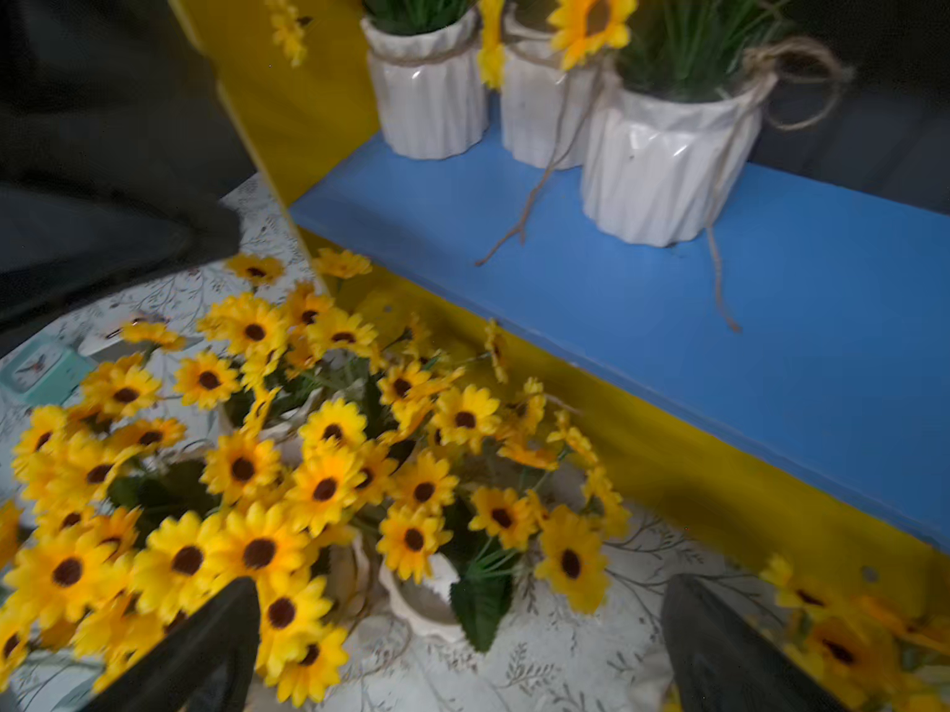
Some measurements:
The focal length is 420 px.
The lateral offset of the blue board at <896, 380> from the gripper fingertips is 21.8 centimeters right.
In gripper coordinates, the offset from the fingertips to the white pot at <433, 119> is 3.1 centimeters left, 10.2 centimeters up and 30.4 centimeters forward.
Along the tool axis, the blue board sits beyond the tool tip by 12.7 centimeters.
